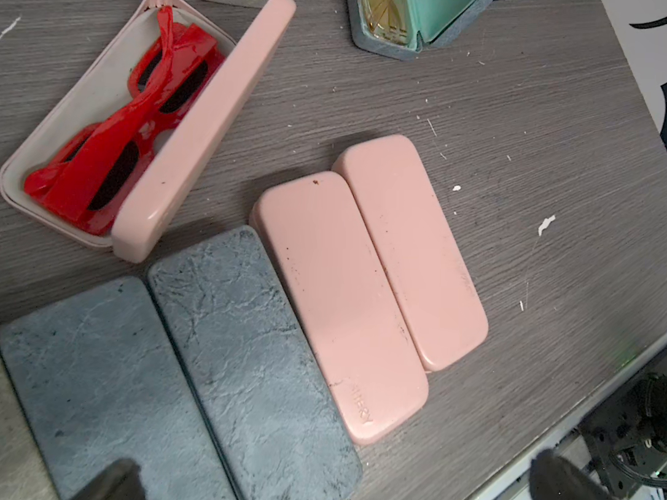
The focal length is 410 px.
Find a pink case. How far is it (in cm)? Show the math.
Pixel: (384, 173)
Edges: (366, 141), (464, 355)
Apparent size = √((464 - 366)² + (355 - 141)²) = 235 px
True size ≈ 16.1 cm
Distance from the camera = focal length × true size / apparent size = 410 × 16.1 / 235 = 28.1 cm
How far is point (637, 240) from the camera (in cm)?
47.1
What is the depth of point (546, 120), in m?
0.45
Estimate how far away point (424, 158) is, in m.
0.36
